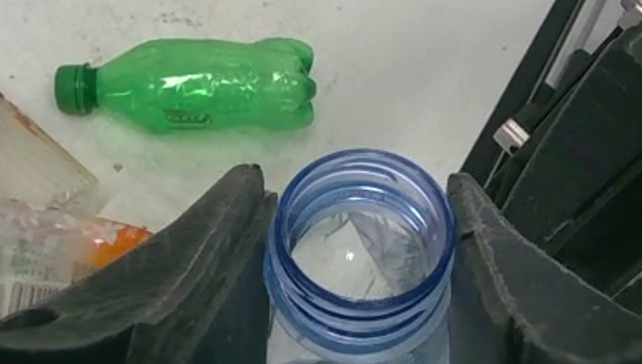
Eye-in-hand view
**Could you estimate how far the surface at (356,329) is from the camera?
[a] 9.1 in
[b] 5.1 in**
b

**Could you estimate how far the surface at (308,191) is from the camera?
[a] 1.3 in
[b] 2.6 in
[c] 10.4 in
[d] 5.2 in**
d

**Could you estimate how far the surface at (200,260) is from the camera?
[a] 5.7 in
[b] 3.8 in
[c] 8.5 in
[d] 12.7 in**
b

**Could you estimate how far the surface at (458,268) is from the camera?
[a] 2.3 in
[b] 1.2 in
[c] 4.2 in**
c

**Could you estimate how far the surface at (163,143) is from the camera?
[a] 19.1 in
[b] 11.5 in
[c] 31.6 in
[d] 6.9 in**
a

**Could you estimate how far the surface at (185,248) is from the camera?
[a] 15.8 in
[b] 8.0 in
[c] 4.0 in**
c

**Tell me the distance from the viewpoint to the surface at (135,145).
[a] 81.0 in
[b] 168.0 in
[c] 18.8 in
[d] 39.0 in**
c

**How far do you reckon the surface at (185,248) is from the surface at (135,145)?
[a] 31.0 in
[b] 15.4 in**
b

